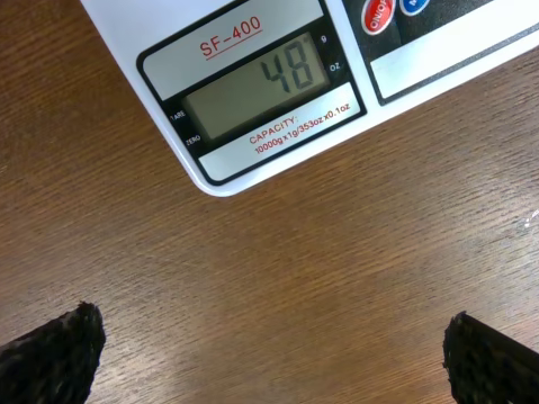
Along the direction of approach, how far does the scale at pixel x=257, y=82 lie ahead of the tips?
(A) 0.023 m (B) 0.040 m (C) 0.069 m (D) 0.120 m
C
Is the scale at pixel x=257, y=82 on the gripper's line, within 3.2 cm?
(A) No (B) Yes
A
